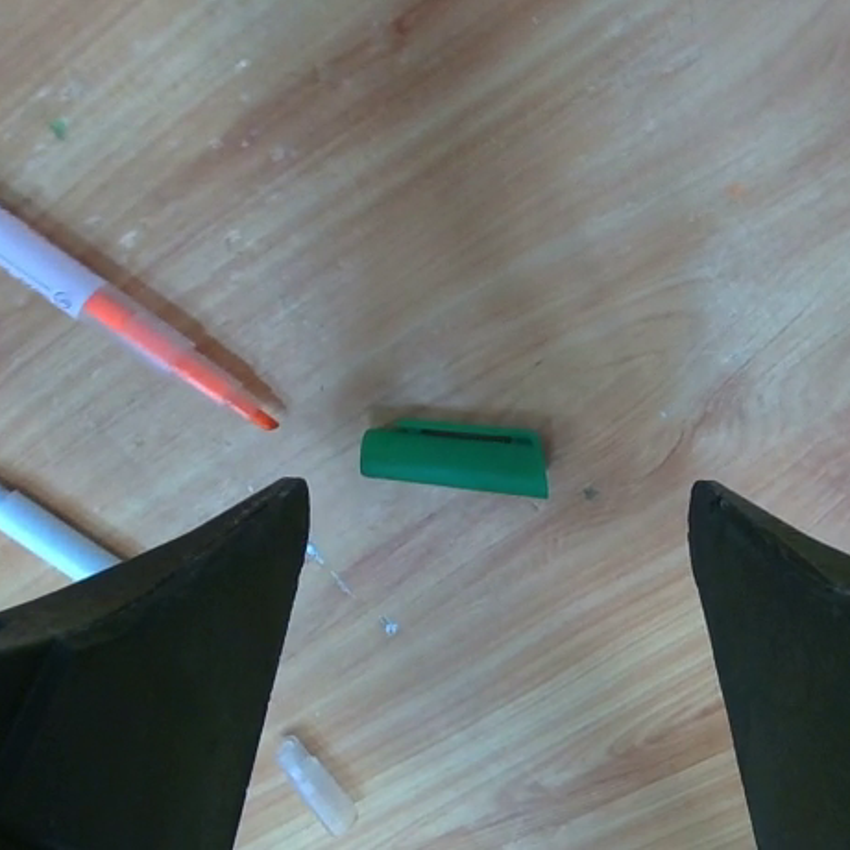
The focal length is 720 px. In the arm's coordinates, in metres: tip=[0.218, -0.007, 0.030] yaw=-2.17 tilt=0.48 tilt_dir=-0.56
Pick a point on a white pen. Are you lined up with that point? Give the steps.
White pen: at (10, 509)
Where the gripper would land: (474, 474)
Gap right in the picture ≈ -0.110 m
Gap up in the picture ≈ -0.013 m
Picture right, in the arm's axes = (cos(yaw), sin(yaw)) = (cos(-2.17), sin(-2.17)) = (-0.564, -0.826)
Picture up, in the arm's axes = (-sin(yaw), cos(yaw)) = (0.826, -0.564)
Move = gap right × picture right + gap up × picture up = -0.110 × (-0.564, -0.826) + (-0.013) × (0.826, -0.564) = (0.051, 0.098) m
New position = tip + move = (0.218, -0.007) + (0.051, 0.098) = (0.269, 0.091) m
Distance to move = √(0.051² + 0.098²) = 0.110 m
Lined up (within 0.02 m)? 0.110 ≥ 0.02, so no
